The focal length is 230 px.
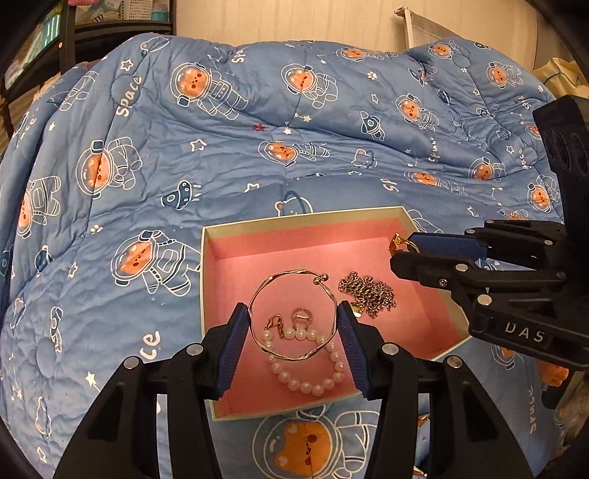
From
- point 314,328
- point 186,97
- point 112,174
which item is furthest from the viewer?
point 186,97

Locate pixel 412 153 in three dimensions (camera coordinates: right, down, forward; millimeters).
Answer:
(250, -200, 398)

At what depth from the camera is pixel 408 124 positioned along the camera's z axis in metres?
0.384

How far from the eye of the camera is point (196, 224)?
244 mm

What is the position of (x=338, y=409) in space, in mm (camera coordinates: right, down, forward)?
(35, 126, 141)

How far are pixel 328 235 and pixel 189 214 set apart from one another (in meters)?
0.168

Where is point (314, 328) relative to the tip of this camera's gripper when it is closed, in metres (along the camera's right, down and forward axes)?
(0.018, 0.034, 0.053)

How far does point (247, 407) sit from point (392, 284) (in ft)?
0.584

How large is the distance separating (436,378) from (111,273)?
0.287m

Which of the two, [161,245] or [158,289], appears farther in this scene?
[161,245]

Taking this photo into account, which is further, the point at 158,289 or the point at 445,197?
the point at 445,197

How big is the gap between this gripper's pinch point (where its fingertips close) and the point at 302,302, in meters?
0.069

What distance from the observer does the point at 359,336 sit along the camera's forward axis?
0.088 m

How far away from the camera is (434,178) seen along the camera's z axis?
0.353m

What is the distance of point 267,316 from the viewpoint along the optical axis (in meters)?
0.187

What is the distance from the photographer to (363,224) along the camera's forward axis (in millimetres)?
226

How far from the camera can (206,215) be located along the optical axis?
0.254 m

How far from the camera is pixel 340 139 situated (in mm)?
385

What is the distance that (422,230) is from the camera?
0.823 feet

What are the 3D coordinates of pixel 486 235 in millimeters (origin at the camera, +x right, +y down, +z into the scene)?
(130, -8, 112)

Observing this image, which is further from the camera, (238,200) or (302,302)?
(238,200)

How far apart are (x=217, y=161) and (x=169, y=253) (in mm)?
165

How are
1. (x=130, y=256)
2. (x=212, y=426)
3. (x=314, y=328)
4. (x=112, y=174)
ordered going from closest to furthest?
(x=212, y=426) → (x=314, y=328) → (x=130, y=256) → (x=112, y=174)

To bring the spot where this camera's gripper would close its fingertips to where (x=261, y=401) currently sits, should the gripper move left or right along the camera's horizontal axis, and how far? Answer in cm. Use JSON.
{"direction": "left", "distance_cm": 2.4}

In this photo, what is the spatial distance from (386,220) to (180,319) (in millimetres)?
227

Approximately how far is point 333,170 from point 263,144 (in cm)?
12.3

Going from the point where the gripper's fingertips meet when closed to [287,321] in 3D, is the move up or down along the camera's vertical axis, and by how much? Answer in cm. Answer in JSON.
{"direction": "down", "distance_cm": 2.8}
